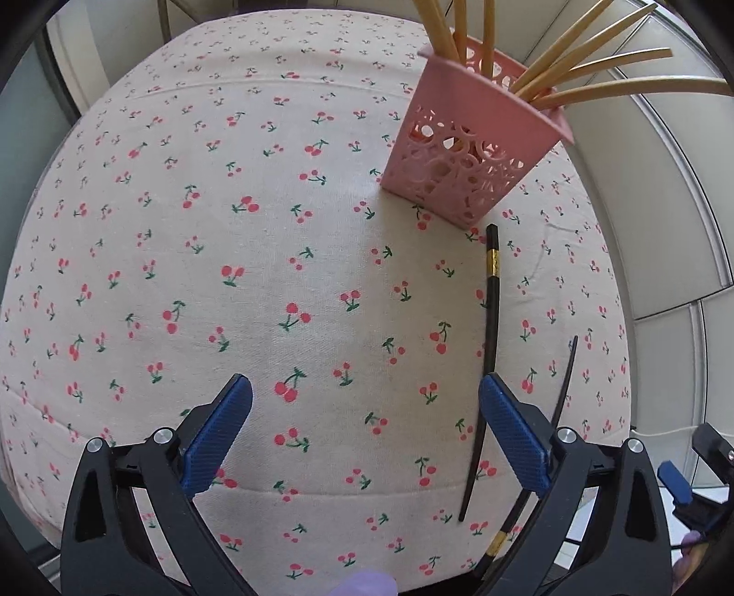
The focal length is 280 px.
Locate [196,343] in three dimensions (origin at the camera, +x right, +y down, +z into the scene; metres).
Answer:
(-0.090, 0.023, 0.128)

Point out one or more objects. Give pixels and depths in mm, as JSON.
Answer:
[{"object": "pink perforated holder", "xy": [464, 151], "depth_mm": 123}, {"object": "cherry-print tablecloth", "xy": [229, 229], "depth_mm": 148}]

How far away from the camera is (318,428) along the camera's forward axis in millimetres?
131

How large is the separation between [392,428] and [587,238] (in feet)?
0.864

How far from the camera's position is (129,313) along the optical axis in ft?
0.399

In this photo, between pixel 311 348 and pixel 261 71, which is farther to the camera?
pixel 261 71

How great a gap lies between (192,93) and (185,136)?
6.8 cm

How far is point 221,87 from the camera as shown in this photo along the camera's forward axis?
0.177m

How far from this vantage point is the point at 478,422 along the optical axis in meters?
0.148

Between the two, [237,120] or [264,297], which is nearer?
[264,297]

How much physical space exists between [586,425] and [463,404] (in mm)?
136

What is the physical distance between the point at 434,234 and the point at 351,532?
0.188 meters

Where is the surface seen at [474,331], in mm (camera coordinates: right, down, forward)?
(66, 20, 164)

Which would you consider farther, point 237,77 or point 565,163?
point 565,163

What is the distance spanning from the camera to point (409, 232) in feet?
0.564

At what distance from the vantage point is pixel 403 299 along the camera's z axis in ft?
0.523

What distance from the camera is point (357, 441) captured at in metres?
0.134

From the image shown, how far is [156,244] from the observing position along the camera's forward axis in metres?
0.135
